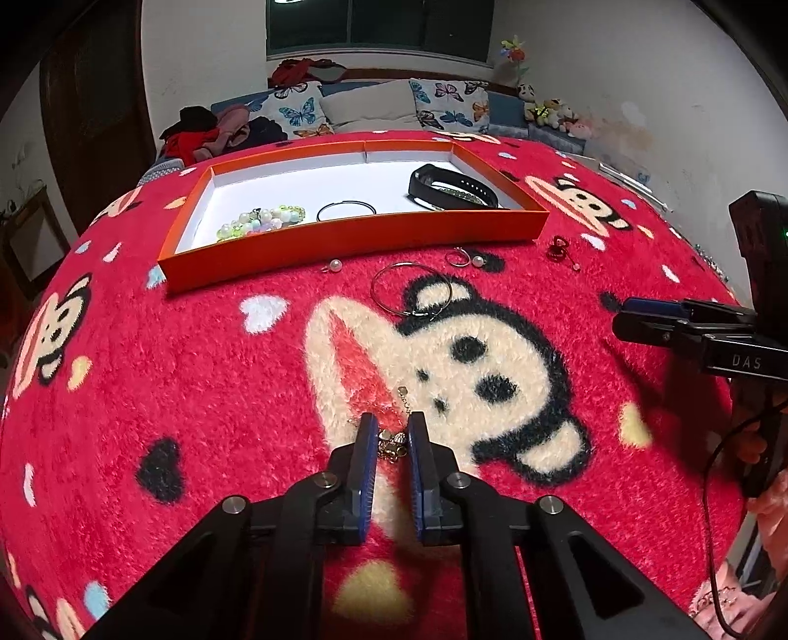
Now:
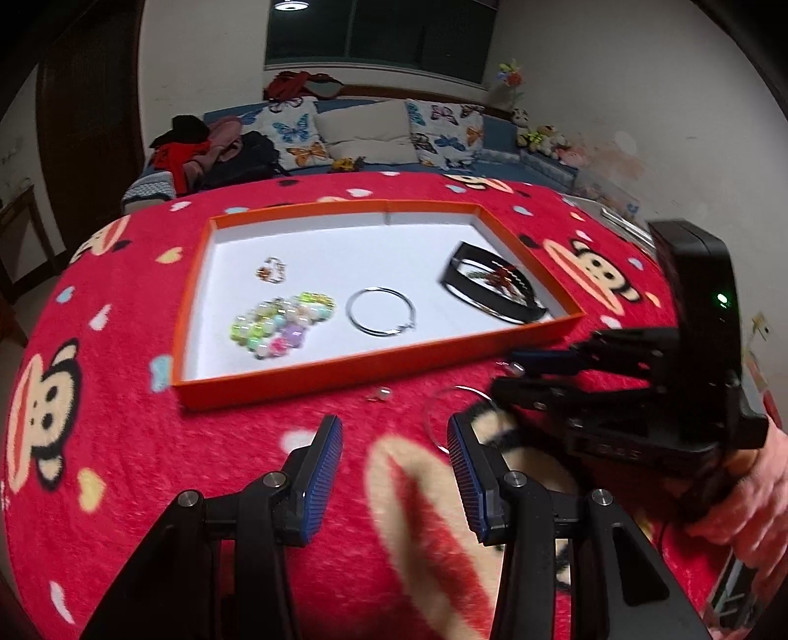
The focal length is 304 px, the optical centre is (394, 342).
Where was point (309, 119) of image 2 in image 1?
[314, 102]
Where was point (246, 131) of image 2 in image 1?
[254, 117]
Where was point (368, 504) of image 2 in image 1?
[303, 350]
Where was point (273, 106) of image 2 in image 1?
[278, 92]
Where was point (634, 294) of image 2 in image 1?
[623, 224]
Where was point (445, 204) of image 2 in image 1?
[420, 142]
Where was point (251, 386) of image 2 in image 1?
[221, 259]
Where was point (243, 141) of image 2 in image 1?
[251, 126]
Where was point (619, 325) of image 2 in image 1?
[601, 242]
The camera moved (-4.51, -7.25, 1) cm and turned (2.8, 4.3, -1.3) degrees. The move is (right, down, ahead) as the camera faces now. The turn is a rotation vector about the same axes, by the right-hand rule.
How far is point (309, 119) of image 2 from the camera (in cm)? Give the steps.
In image 1: (314, 102)
Lens distortion: too large to triangulate
Depth by eye ≈ 127.8 cm
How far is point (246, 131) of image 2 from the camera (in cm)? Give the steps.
In image 1: (254, 117)
Lens distortion: too large to triangulate
Depth by eye ≈ 114.5 cm
